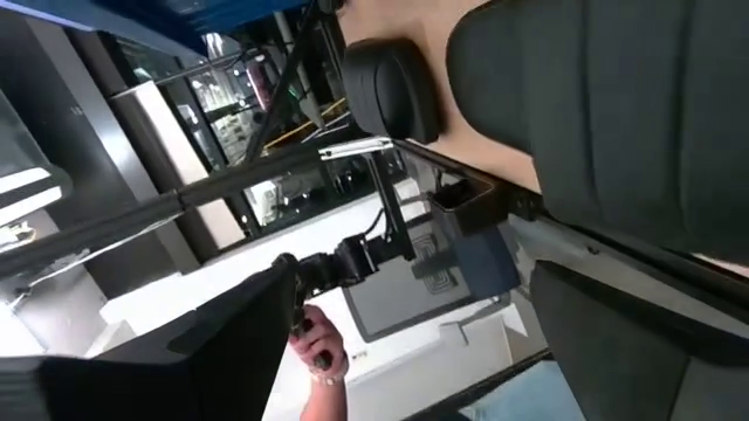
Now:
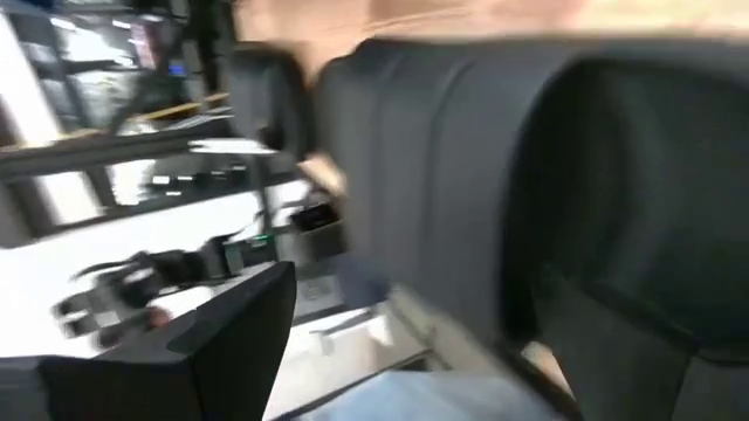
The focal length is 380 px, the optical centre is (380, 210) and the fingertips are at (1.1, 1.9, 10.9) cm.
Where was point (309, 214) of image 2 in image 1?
[453, 189]
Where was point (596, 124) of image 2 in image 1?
out of view
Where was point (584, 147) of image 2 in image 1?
out of view
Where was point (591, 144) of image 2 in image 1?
out of view
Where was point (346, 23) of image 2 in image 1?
out of view
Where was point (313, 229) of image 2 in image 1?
[458, 205]
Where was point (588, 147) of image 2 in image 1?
out of view
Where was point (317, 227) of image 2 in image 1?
[463, 202]
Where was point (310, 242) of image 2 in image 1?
[457, 219]
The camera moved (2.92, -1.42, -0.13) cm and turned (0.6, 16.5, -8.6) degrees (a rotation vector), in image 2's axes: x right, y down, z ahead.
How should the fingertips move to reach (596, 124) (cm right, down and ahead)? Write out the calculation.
Same point in image 1: out of view, so can't triangulate
Depth ~ 9.0 cm
Right of the camera = (x - centre x) * depth / focal length = (596 - 380) * 9.0 / 380 = 5.1 cm
Down from the camera = (y - centre y) * depth / focal length = (124 - 210) * 9.0 / 380 = -2.0 cm
From the fingertips = (right, down, depth) - fingertips = (5.1, -2.0, 9.0) - (1.1, 1.9, 10.9) = (4.0, -3.9, -1.9) cm
Between the fingers? no
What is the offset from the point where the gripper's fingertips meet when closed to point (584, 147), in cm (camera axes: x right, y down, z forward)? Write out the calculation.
Same point in image 1: out of view, so can't triangulate
Depth ~ 9.2 cm
Right of the camera = (x - centre x) * depth / focal length = (584 - 380) * 9.2 / 380 = 4.9 cm
Down from the camera = (y - centre y) * depth / focal length = (147 - 210) * 9.2 / 380 = -1.5 cm
From the fingertips = (right, down, depth) - fingertips = (4.9, -1.5, 9.2) - (1.1, 1.9, 10.9) = (3.8, -3.4, -1.7) cm
Between the fingers? no
